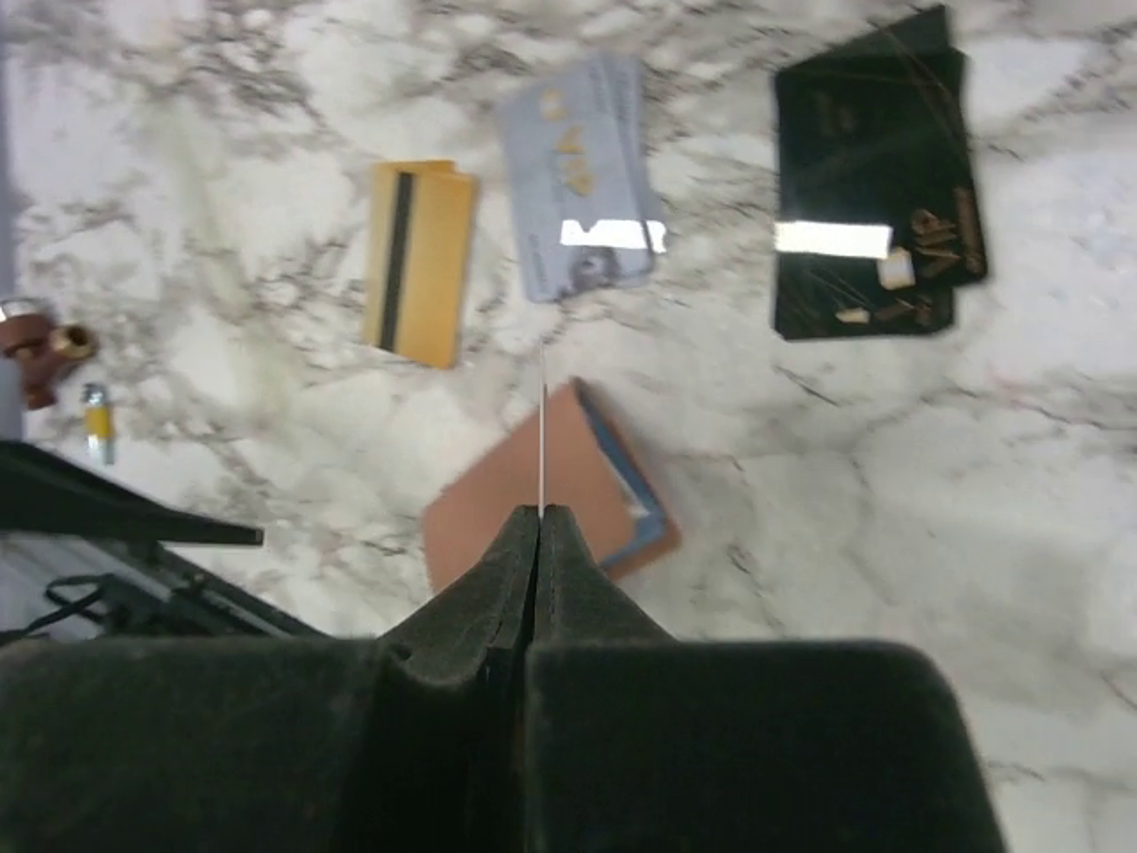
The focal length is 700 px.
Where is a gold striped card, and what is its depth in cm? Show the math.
Position in the image: (421, 262)
Edges: (409, 359), (427, 160)
Size in the image = √((427 - 409)² + (359 - 160)²) = 200 px
True size ≈ 9.2 cm
Distance from the camera = focal length × true size / size in the image = 700 × 9.2 / 200 = 32.2 cm
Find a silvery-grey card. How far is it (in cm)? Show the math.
Position in the image: (578, 173)
Edges: (543, 82), (593, 288)
Size in the image = √((593 - 543)² + (288 - 82)²) = 212 px
True size ≈ 8.6 cm
Distance from the camera = focal length × true size / size in the image = 700 × 8.6 / 212 = 28.4 cm
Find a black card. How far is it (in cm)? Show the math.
Position in the image: (874, 173)
Edges: (778, 177), (973, 168)
Size in the image = √((973 - 778)² + (177 - 168)²) = 195 px
True size ≈ 5.9 cm
Distance from the camera = focal length × true size / size in the image = 700 × 5.9 / 195 = 21.2 cm
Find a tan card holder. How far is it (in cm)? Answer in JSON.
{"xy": [489, 498], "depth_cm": 29.2}
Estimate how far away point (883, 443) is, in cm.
23.4
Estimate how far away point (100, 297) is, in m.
0.496
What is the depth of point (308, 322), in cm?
38.0
